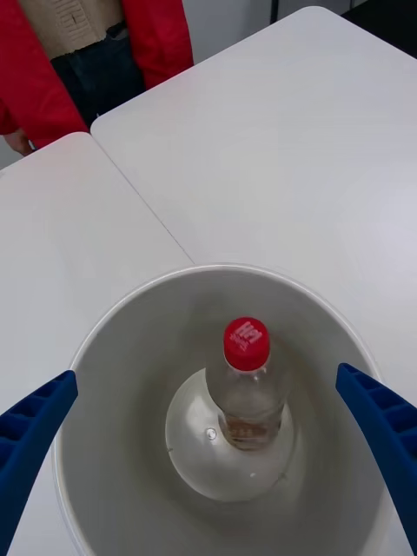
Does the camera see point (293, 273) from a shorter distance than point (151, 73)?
yes

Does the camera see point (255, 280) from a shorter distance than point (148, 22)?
yes

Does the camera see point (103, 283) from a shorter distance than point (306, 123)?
yes

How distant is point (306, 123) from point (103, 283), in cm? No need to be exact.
~46 cm

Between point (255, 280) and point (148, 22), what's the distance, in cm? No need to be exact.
~70 cm

